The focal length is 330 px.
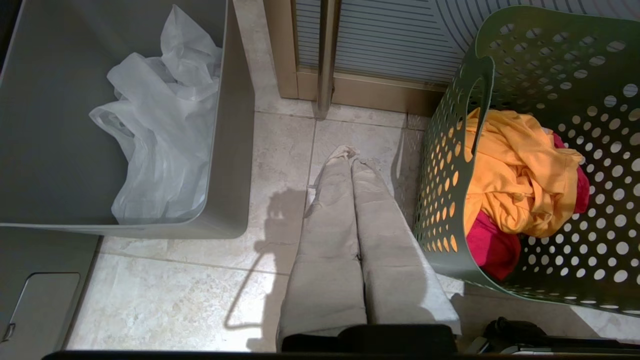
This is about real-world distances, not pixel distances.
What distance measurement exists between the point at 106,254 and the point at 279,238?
0.359 m

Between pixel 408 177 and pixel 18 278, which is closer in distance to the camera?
pixel 18 278

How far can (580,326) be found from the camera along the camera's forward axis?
0.646 metres

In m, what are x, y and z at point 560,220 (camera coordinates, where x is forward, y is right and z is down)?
(0.512, 0.384, 0.060)

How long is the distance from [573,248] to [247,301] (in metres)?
0.590

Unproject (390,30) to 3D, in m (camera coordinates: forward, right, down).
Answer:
(0.495, 0.108, -0.236)

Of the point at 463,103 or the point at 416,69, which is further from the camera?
the point at 416,69

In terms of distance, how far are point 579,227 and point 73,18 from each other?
857 mm

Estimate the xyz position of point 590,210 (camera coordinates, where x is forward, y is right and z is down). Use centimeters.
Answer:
(50.7, 42.9, 4.3)

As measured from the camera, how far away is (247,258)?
0.681m

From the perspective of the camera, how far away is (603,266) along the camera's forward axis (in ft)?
1.529

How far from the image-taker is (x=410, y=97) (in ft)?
2.193

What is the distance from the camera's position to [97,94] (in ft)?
1.816

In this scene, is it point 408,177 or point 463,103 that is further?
point 408,177

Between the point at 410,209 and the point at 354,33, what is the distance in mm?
368

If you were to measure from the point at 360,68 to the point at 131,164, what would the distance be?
0.442 m

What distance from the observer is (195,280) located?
0.658 metres

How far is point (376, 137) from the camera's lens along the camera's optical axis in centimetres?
72.8

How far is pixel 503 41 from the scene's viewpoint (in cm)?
49.1

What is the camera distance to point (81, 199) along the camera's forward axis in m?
0.526

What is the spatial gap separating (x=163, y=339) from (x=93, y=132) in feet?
1.312
